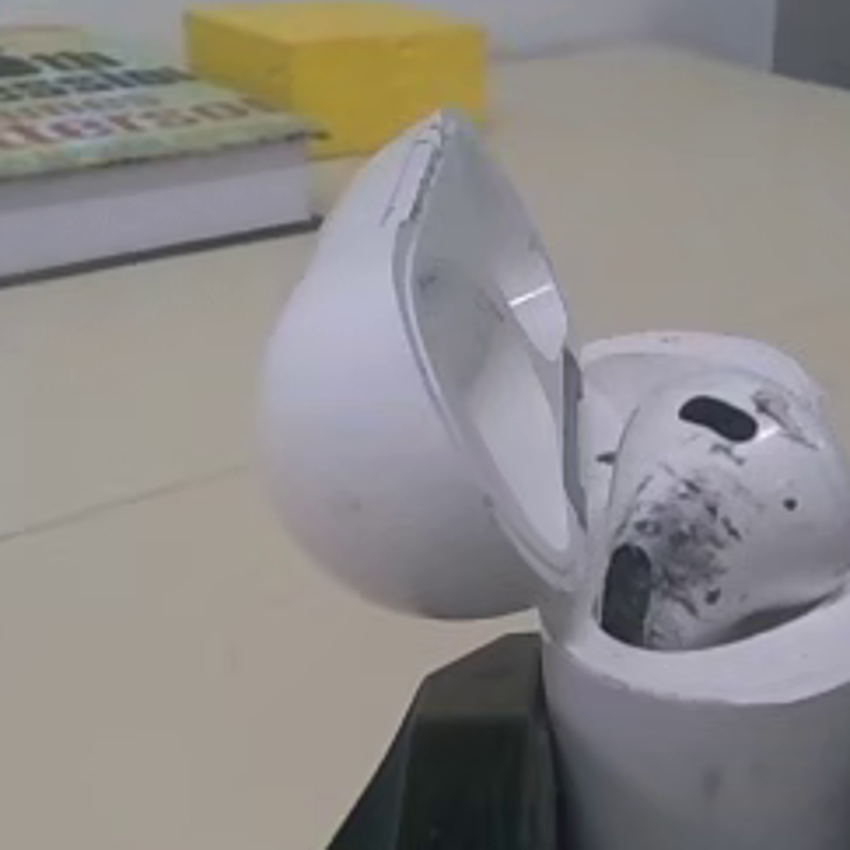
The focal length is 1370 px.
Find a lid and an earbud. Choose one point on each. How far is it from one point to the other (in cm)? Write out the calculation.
Lid: at (487, 257), depth ≈ 8.1 cm
Earbud: at (736, 508), depth ≈ 7.2 cm
Gap across the image ≈ 2.1 cm
Depth gap = 8.1 - 7.2 = 0.9 cm
Total distance = sqrt(gap across the image^2 + depth gap^2) = sqrt(2.1^2 + 0.9^2) = 2.3 cm
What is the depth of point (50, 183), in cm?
42.3
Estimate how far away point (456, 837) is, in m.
0.067
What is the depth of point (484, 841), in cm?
6.6
